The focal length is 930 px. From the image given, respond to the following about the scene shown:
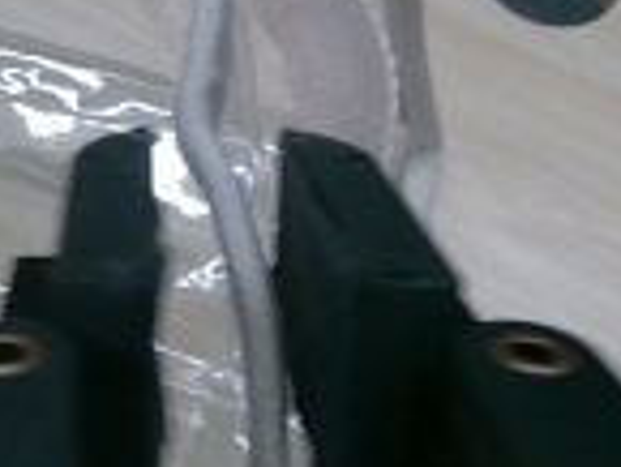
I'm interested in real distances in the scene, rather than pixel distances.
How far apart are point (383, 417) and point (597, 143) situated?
26.4 cm

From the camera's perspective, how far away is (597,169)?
323 mm

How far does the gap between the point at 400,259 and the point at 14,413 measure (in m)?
0.035

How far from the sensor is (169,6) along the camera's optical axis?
0.330 m

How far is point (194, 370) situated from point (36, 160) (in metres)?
0.088

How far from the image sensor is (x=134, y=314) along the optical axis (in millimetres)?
78

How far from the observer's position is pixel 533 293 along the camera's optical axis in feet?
0.998

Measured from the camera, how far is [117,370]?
0.260ft

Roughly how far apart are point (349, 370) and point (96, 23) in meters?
0.270

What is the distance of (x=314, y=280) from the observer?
8.8 centimetres

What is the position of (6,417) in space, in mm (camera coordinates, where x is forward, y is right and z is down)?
(65, -22, 13)

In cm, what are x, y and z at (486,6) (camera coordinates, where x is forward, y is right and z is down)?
(34.4, 6.2, -8.2)

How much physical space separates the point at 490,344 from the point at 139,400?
2.9cm

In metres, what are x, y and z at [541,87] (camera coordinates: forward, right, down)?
(0.333, 0.077, -0.050)

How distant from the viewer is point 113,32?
323 mm

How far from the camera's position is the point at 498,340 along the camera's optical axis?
79mm

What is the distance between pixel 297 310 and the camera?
9.3 cm
